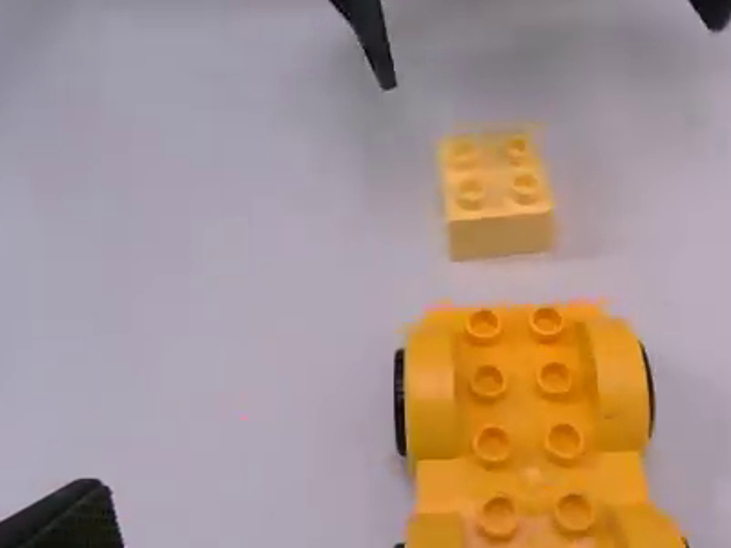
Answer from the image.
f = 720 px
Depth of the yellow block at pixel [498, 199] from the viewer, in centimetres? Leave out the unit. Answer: 21.3
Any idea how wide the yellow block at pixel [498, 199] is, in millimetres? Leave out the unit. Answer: 32
